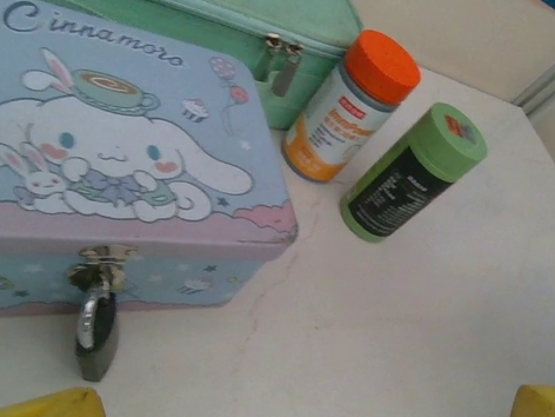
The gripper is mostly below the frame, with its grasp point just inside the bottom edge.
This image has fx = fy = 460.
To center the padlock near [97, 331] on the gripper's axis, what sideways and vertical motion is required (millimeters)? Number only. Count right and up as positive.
[-88, -48]
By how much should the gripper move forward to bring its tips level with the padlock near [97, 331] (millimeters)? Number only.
89
